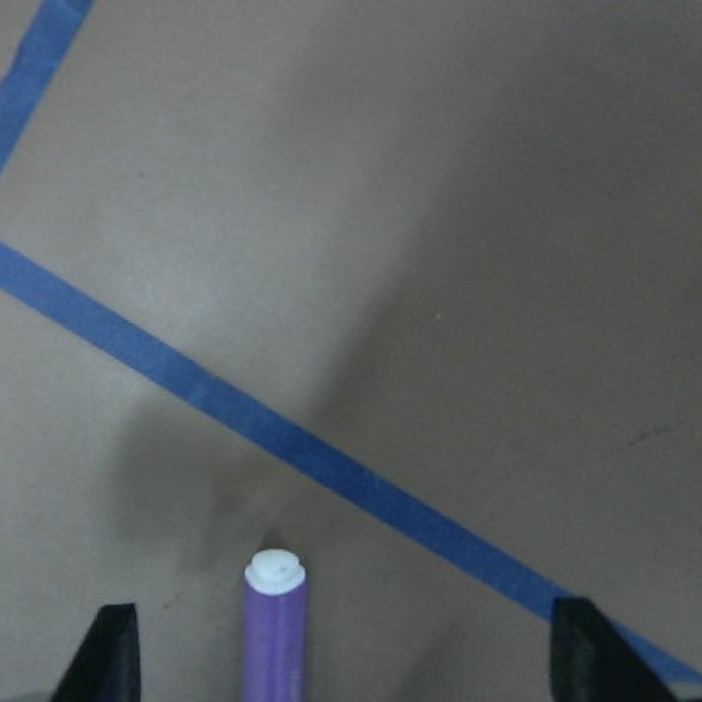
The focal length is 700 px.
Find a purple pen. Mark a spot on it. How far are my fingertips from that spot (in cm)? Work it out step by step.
Where the fingertips would meet: at (340, 618), depth ≈ 16.0 cm
Purple pen: at (276, 590), depth ≈ 17.2 cm
Ahead = object depth − fingertip depth = 17.2 − 16.0 = 1.2 cm
Right of the fingertips ≈ -1.5 cm
Down from the fingertips ≈ -0.3 cm
Distance = √(ahead² + right² + down²) = √(1.2² + (-1.5)² + (-0.3)²) = 1.9 cm
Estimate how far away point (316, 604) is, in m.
0.186
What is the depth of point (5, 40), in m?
0.158
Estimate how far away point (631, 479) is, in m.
0.177
